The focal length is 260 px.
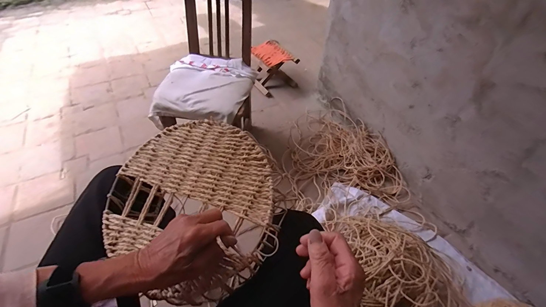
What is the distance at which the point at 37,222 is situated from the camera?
1000 mm

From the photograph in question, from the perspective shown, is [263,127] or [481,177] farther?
[263,127]

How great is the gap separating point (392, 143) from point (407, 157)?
0.082 meters

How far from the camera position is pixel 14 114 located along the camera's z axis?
140.3 centimetres

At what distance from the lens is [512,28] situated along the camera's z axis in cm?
66.0

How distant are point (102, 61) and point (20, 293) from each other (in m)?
1.919

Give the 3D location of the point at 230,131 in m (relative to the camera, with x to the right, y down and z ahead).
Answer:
(-0.075, -0.039, 0.464)

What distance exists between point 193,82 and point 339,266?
0.912m

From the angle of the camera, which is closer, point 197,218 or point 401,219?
point 197,218

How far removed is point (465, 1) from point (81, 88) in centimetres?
186.1

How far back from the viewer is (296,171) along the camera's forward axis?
3.861 ft

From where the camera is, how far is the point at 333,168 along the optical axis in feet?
3.864

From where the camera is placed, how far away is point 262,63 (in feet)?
4.913

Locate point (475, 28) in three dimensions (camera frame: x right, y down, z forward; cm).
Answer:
(56.4, -34.7, 72.9)

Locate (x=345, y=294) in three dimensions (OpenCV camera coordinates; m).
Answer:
(0.073, 0.142, 0.263)

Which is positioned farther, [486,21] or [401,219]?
[401,219]

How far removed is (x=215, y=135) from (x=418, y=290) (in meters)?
0.772

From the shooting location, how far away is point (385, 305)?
0.731 m

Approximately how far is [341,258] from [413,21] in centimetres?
90.5

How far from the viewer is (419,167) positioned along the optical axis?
1072 mm

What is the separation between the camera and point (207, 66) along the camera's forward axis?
3.568 ft

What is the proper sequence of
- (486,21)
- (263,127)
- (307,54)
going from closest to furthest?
(486,21) < (263,127) < (307,54)

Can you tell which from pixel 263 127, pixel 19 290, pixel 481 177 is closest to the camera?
pixel 19 290
